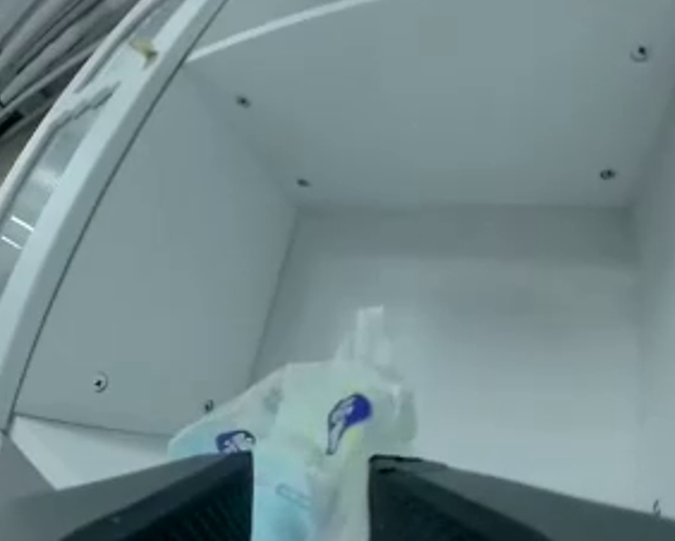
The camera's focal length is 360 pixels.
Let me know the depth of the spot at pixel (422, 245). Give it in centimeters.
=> Around 38.4 centimeters.
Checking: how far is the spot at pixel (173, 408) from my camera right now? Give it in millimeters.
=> Around 291 millimeters.
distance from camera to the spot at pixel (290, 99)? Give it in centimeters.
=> Around 30.0 centimeters.
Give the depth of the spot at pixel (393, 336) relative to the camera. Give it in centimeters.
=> Around 35.4 centimeters.
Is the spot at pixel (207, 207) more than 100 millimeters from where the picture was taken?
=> Yes.
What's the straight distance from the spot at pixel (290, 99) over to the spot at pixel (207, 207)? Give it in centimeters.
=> Around 12.4 centimeters.
